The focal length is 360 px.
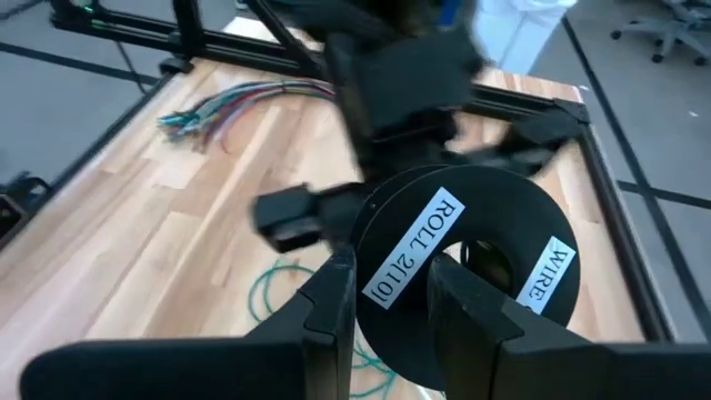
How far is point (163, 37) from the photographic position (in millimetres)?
674

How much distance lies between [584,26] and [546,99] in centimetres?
312.4

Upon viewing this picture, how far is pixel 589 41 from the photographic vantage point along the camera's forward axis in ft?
9.337

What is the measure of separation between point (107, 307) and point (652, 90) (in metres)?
3.179

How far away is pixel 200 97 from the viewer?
23.52 inches

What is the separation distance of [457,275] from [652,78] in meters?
3.346

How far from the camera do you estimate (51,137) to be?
1500mm

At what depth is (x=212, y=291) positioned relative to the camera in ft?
1.265

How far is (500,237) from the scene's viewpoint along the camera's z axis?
109 mm

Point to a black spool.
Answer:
(467, 256)

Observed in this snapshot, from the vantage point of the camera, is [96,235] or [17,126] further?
[17,126]

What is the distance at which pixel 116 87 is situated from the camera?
69.52 inches

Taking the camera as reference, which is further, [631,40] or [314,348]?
[631,40]

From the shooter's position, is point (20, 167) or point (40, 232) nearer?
point (40, 232)

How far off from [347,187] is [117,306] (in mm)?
316

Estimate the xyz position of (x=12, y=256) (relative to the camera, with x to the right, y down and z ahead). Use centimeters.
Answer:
(-37.2, 5.9, 38.5)

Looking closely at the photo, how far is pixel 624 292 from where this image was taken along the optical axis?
1.462ft

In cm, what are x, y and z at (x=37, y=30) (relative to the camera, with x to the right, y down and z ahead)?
(-180.3, -96.3, 200.9)
